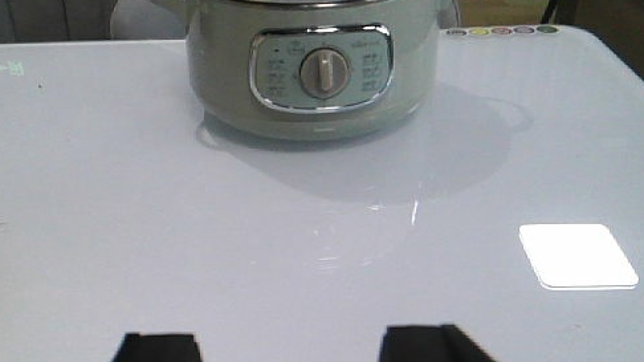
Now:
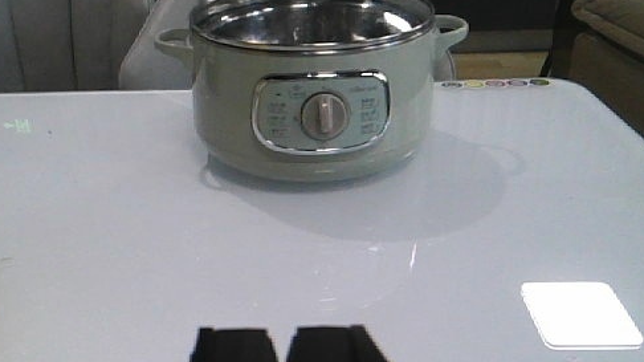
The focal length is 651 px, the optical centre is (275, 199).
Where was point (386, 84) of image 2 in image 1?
[388, 38]
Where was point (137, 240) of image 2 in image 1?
[133, 203]
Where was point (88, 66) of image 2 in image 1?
[78, 11]
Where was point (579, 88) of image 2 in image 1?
[588, 35]
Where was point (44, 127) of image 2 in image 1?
[34, 81]
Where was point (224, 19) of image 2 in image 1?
out of view
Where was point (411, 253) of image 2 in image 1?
[412, 210]
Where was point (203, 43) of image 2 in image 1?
out of view
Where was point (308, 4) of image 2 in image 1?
out of view
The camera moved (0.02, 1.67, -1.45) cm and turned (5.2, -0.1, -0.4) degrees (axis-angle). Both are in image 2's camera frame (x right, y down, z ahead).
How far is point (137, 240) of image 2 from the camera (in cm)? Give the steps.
Same point in image 1: (133, 203)
Lens distortion: small
With the camera's turn undone = (133, 203) rotated by (-5.2, 0.1, 0.4) degrees = (133, 261)
Shift in y = 261 - 240 = 21 px
Pixels from centre = 261 - 199 = 62 px
Depth = (focal length * move down - pixels from centre * move ahead) / shift = (651 * 1.67 - 62 * (-1.45)) / 21 = (1087.17 - (-89.9)) / 21 = 1177.07 / 21 = 56.1 cm
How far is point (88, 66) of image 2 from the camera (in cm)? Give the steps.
Same point in image 1: (78, 11)
Lens distortion: small
With the camera's turn undone = (78, 11) rotated by (-5.2, 0.1, 0.4) degrees = (85, 72)
Shift in y = 72 - 66 = 6 px, too small to triangulate
Depth ≈ 148.7 cm
